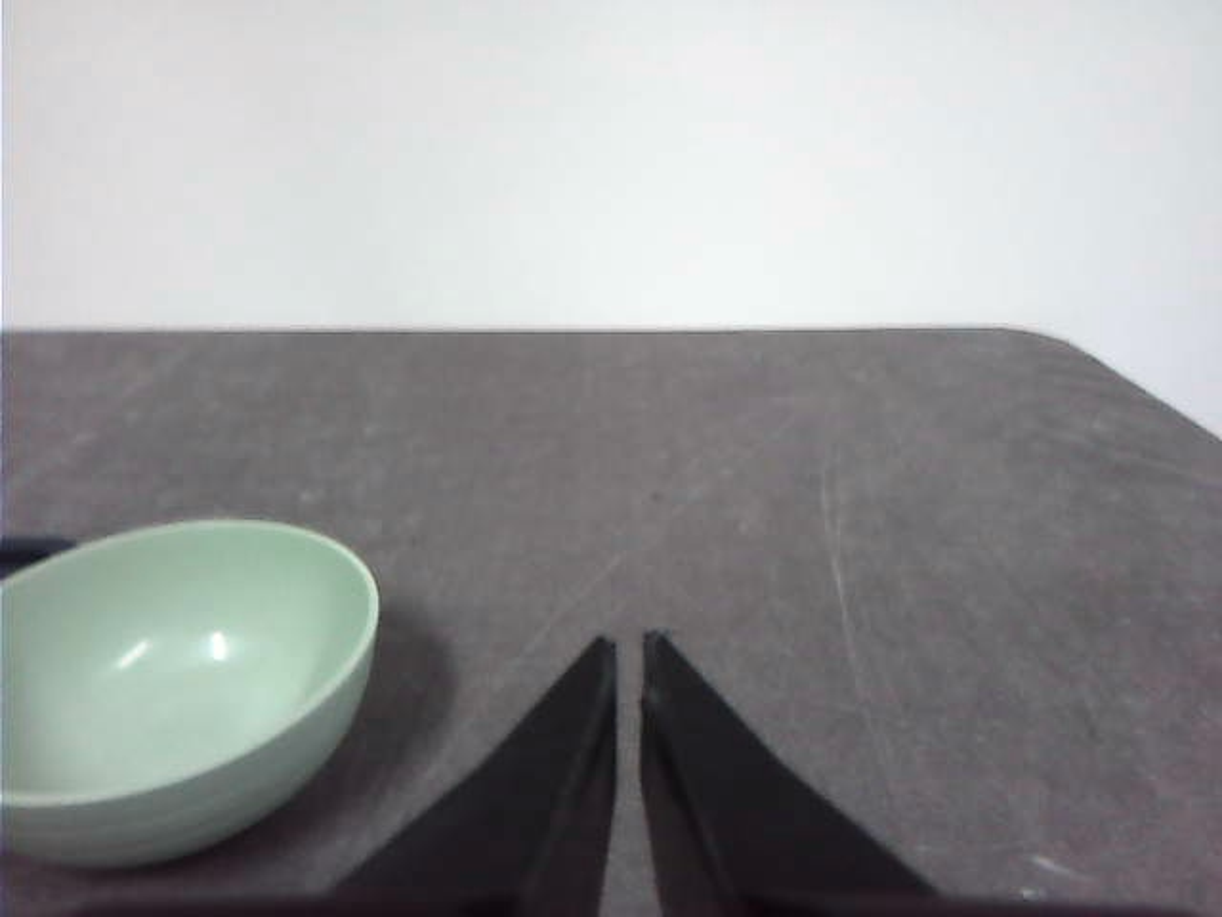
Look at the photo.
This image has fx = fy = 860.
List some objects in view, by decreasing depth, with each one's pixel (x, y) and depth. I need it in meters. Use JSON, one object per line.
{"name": "black object", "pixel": [16, 553], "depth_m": 0.397}
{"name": "light green bowl", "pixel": [167, 688], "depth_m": 0.332}

